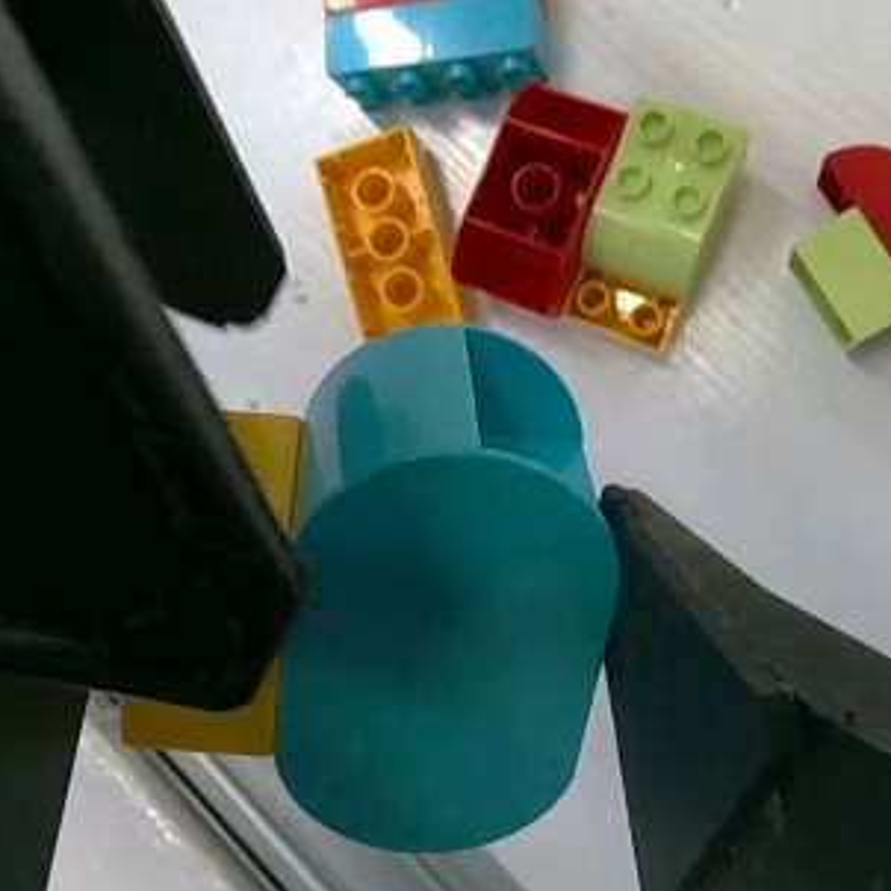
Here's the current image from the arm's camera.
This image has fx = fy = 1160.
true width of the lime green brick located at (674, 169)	3.2 centimeters
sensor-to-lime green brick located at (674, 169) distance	31.2 centimeters
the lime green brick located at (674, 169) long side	4.8 centimeters
